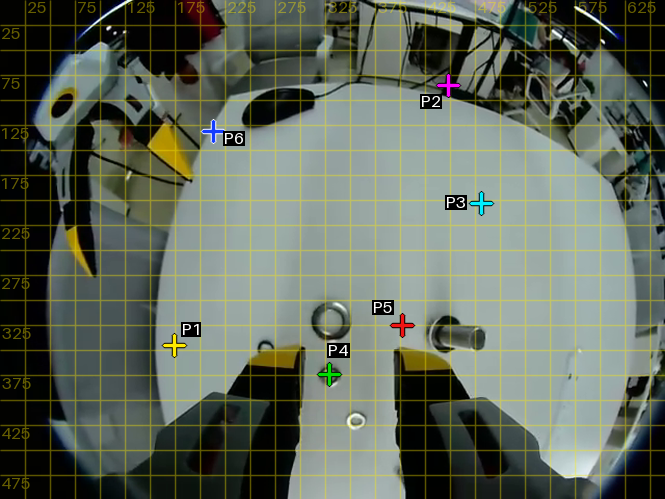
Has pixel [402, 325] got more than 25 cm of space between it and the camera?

no

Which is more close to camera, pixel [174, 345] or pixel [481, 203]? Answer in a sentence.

For pixel [174, 345] versus pixel [481, 203], closer to the camera is pixel [174, 345].

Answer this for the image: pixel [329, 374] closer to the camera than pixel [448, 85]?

yes

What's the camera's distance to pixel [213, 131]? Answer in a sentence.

From where the picture was taken, pixel [213, 131] is about 27.2 cm away.

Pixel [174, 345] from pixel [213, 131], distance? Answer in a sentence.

Pixel [213, 131] lies at a distance from pixel [174, 345] of about 31.7 cm.

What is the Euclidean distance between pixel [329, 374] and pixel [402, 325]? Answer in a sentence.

Going straight from pixel [329, 374] to pixel [402, 325] covers 8.1 cm.

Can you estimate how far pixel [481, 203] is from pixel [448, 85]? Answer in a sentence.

The distance separating pixel [448, 85] and pixel [481, 203] is roughly 58.9 cm.

